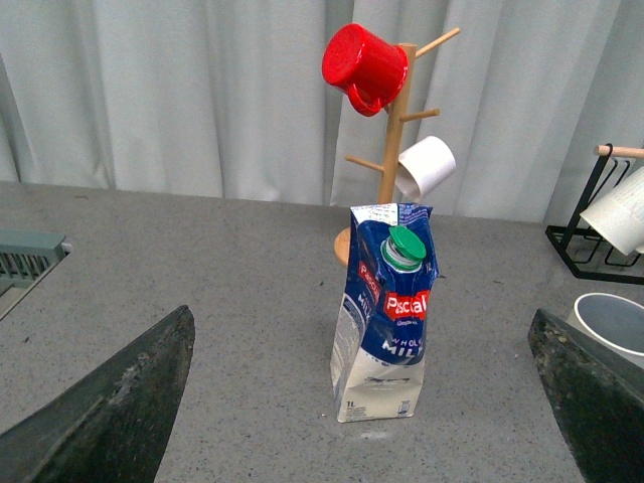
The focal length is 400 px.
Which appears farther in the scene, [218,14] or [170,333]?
[218,14]

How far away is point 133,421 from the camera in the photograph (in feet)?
0.240

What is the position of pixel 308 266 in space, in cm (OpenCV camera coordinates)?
(-1.9, 2.6, 58.5)

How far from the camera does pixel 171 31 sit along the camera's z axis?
23.43 inches

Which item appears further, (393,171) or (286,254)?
(286,254)

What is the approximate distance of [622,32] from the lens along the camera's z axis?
578 millimetres

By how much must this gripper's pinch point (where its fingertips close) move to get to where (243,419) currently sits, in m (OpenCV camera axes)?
(-0.085, 0.143, 0.277)

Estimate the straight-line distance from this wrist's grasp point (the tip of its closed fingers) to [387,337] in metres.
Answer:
0.203

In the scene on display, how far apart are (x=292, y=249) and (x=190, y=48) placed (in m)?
0.341

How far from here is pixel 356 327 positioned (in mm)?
361

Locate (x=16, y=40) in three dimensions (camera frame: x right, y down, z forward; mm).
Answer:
(-470, -320, 616)

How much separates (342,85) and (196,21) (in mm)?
308

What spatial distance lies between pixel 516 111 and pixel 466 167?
11.5cm

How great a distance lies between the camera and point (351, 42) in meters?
0.415

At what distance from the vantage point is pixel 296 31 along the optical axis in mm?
582

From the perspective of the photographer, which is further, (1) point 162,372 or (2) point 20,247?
(2) point 20,247

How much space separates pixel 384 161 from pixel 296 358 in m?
0.275

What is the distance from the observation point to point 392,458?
1.168ft

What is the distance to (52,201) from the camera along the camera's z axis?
0.702m

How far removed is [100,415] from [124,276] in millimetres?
533

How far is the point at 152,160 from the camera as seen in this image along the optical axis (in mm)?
717

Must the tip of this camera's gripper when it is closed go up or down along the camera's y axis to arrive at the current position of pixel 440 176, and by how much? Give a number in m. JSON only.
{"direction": "up", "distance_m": 0.115}

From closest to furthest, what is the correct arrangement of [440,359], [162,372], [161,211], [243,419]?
[162,372] < [243,419] < [440,359] < [161,211]

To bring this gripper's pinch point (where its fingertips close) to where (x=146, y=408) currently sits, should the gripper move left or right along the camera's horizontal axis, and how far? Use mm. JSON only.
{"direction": "left", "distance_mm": 44}

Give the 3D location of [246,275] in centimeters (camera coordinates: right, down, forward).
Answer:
(-10.5, 3.8, 55.9)

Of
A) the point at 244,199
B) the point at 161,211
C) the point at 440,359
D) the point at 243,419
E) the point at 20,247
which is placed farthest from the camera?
the point at 244,199

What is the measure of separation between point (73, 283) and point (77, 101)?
343 mm
